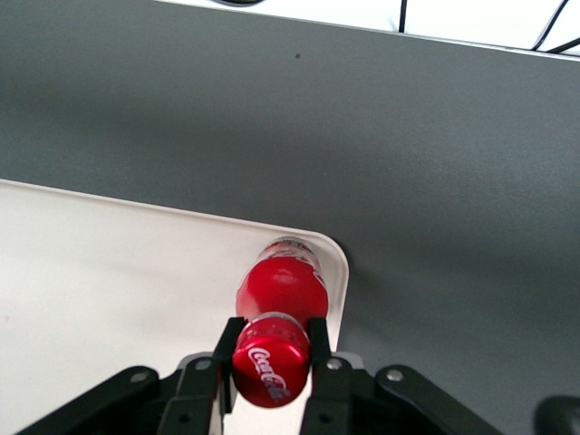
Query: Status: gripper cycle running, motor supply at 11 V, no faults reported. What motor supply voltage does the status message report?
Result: 11 V
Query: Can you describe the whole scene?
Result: A black two-sided gripper reaches in from the bottom edge, with a red Coca-Cola bottle between its jaws. The bottle is over the rounded corner of an off-white tray, which sits on a dark grey surface. Beyond the surface, at the top, is a bright white area with a few black cables.
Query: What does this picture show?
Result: A black gripper is around a red Coca-Cola bottle at the corner of a pale tray on a grey surface.
Query: please estimate depth for the tray at (109, 271)
Give it in millimetres. Reply in plain English.
Result: Approximately 315 millimeters.
Query: Estimate depth: the coke bottle at (280, 298). Give it in millimetres. Reply in plain English.
Result: Roughly 159 millimeters.
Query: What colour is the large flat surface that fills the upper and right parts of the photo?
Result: Dark grey
